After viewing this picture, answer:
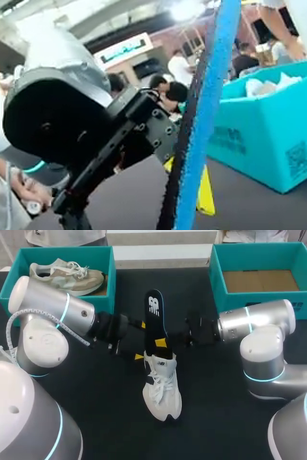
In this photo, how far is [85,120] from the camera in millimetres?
184

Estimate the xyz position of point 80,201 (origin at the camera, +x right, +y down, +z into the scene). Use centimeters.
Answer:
(-6.5, 7.3, 19.2)

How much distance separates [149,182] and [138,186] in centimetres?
3.3

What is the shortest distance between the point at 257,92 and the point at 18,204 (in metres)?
0.990

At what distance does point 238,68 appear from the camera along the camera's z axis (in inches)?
151.79

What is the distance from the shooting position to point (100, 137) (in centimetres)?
19.4

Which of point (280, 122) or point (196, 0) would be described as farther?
point (196, 0)

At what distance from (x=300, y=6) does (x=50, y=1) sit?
20.640ft

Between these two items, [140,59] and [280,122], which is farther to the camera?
[140,59]

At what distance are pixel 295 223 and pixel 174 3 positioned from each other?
7.291m

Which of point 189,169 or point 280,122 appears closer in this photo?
point 189,169

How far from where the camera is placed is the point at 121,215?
46.6cm

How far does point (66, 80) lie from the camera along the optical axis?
16.8 centimetres

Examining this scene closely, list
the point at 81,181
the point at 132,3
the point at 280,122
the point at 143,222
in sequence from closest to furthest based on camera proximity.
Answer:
the point at 81,181, the point at 280,122, the point at 143,222, the point at 132,3

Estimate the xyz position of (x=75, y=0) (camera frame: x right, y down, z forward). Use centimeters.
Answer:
(-208.2, -328.0, 583.3)

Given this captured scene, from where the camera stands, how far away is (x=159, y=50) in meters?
6.692

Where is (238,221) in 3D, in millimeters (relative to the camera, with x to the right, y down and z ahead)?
(115, 137, 280)

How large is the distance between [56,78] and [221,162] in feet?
1.368

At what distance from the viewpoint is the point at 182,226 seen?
0.069 metres

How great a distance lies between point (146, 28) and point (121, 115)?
23.801 ft

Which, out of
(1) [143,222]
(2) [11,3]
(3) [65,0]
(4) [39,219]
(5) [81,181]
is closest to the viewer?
(5) [81,181]

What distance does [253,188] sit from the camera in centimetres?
34.2

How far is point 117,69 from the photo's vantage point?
6.821m
